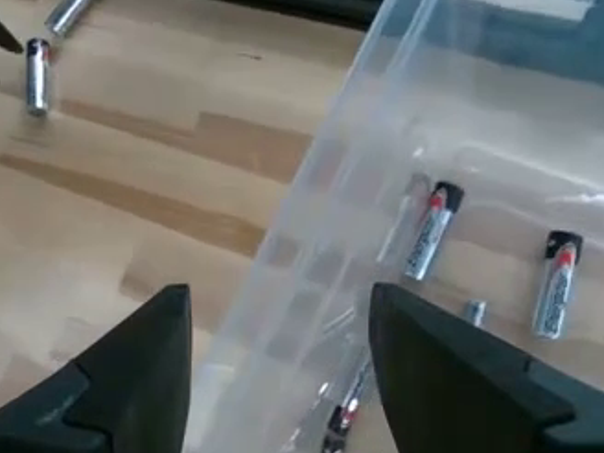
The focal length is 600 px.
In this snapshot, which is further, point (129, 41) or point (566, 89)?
point (129, 41)

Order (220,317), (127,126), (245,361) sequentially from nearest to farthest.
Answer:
1. (245,361)
2. (220,317)
3. (127,126)

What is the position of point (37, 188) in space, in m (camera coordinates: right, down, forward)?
(-0.161, -0.023, 0.347)

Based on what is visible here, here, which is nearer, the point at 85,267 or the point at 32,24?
the point at 85,267

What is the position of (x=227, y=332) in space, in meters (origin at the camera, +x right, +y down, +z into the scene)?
(-0.020, 0.028, 0.159)

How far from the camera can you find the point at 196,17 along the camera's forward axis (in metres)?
0.359

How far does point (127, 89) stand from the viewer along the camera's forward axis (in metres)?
0.354

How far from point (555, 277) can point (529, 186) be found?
47 millimetres

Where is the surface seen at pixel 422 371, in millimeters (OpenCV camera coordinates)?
(16, 20, 85)

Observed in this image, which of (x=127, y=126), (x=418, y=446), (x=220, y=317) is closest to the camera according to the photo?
(x=418, y=446)

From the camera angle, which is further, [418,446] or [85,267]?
[85,267]

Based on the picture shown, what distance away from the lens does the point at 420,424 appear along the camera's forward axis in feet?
0.285

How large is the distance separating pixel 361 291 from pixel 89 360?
240 millimetres

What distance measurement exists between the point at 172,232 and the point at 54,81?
13.3 cm

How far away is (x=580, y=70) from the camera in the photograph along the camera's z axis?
1.024ft

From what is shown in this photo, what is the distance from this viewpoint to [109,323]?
1.050 feet

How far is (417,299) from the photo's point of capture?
10.2 centimetres

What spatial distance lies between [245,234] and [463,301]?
0.113 metres

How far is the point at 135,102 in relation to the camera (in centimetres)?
35.1

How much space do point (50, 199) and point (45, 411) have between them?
0.312m

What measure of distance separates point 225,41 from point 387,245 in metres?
0.155

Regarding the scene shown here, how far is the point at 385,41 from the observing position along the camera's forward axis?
17.6 cm

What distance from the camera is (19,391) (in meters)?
0.318
